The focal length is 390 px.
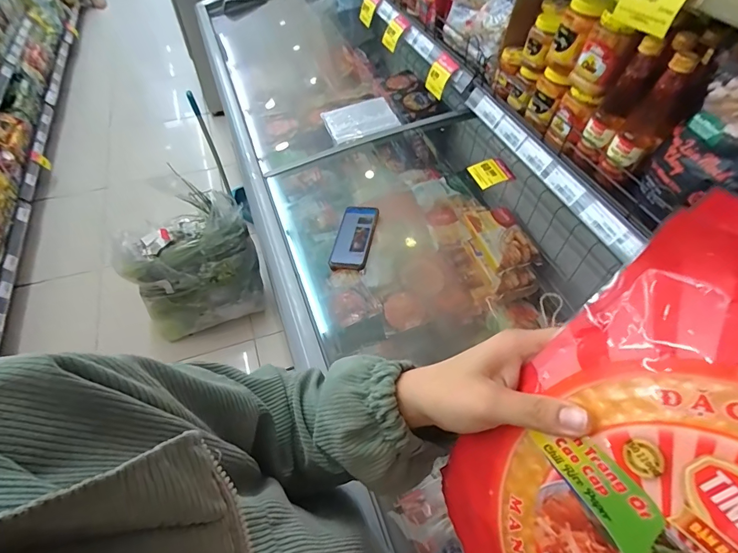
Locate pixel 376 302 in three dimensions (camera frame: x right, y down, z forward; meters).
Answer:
(0.022, 0.075, 1.136)

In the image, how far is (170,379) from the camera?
26.8 centimetres

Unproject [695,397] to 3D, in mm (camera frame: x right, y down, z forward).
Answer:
(150, 56, 180)

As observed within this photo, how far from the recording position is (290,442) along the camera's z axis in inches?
13.25

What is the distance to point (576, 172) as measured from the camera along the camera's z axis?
2.428 feet

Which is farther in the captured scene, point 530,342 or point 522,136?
point 522,136

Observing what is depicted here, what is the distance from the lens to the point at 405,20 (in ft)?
4.019

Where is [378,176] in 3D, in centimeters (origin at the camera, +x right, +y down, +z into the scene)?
(3.7, -38.7, 151.2)

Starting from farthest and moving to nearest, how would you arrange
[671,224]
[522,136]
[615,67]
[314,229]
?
[314,229] > [522,136] > [615,67] > [671,224]

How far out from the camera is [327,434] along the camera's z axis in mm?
293

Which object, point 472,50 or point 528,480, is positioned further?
point 472,50

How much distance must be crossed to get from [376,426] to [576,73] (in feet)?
2.294

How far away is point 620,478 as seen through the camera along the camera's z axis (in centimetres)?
19.9

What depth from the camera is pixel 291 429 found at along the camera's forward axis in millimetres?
341

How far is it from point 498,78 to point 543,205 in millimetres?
428

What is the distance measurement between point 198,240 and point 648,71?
4.623ft

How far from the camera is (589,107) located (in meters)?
0.693

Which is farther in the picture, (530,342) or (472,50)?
(472,50)

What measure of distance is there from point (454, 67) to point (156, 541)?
3.730 feet

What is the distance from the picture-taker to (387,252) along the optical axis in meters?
1.258

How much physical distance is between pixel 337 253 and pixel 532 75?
0.535 metres

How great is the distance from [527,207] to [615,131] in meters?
0.600

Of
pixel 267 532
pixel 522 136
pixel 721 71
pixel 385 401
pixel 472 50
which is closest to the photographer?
pixel 267 532
